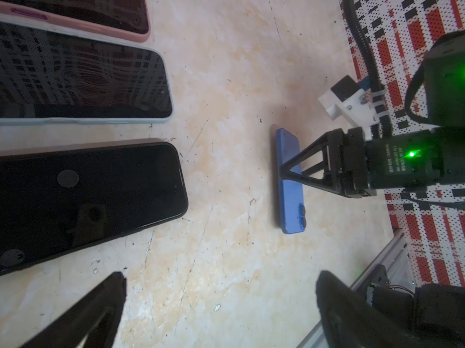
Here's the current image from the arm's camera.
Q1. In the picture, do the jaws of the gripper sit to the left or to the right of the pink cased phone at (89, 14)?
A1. right

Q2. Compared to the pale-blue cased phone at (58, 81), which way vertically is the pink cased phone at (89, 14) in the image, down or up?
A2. up

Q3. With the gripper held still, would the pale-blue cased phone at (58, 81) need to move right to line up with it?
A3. yes

